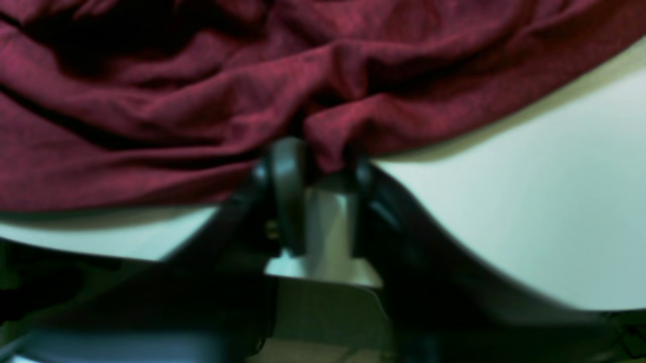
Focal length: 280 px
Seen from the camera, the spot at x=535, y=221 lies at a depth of one hundred eight millimetres.
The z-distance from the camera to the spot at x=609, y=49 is one hundred seven millimetres.
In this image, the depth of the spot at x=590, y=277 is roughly one hundred ten millimetres.
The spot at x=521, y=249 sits one hundred nine millimetres from the camera.
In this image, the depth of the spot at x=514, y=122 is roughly one hundred eight millimetres.
